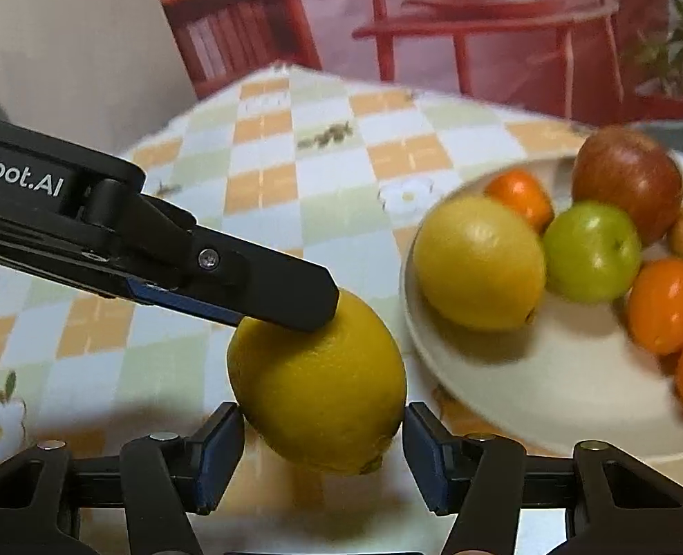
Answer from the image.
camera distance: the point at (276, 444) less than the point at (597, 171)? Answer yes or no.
yes

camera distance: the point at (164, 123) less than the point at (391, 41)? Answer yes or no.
no

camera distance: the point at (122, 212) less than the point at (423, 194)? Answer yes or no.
yes

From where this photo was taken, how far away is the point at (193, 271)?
0.117 m

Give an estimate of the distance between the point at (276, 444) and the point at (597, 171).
0.191 m

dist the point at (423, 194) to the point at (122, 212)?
0.255 m

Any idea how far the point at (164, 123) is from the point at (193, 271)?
1.157 m

